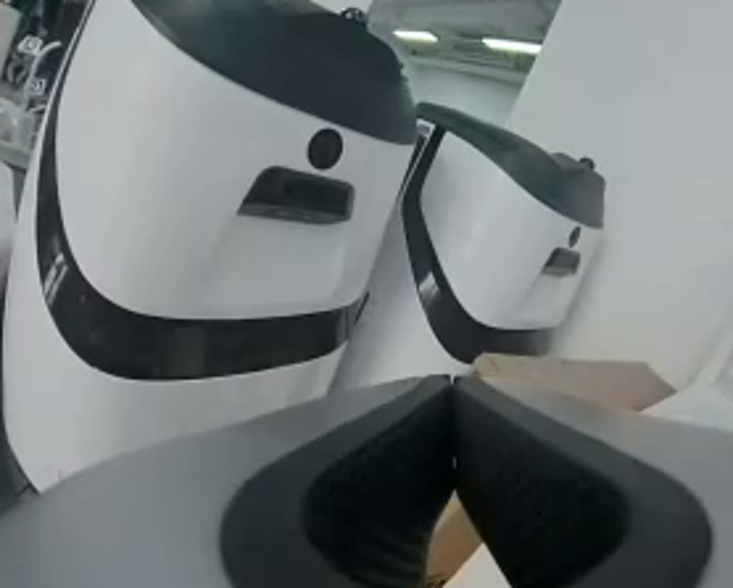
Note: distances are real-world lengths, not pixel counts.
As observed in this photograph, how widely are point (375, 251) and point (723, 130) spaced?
1022 mm

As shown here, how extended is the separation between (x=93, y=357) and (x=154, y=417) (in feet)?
0.404

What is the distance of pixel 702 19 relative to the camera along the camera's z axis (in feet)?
2.512

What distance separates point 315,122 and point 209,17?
0.565 feet

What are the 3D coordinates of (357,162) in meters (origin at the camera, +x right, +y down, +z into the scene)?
(-0.017, -0.181, 0.538)

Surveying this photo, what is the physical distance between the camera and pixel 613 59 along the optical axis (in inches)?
41.94

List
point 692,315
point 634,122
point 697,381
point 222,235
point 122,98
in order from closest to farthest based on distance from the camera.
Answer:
1. point 122,98
2. point 222,235
3. point 697,381
4. point 692,315
5. point 634,122

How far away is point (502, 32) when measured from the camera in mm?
3717

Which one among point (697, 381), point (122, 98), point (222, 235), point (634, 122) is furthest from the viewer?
point (634, 122)

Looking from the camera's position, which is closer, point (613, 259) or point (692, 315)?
point (692, 315)

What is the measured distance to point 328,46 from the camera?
1.383ft

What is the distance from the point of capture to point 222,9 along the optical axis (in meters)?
0.361

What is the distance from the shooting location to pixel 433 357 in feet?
2.862

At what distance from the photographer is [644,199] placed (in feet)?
3.247

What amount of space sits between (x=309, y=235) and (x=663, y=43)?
130.0 centimetres

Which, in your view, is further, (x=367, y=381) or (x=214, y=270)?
(x=367, y=381)

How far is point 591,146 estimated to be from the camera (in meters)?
1.153

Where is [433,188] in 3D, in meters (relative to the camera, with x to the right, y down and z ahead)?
(0.146, -0.231, 0.855)

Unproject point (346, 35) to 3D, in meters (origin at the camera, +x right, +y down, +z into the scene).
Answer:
(-0.036, -0.314, 0.429)

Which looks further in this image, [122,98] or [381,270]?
[381,270]

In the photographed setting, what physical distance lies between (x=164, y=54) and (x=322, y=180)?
24.5cm

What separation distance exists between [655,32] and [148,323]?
61.79 inches

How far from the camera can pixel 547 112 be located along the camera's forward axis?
1326 mm
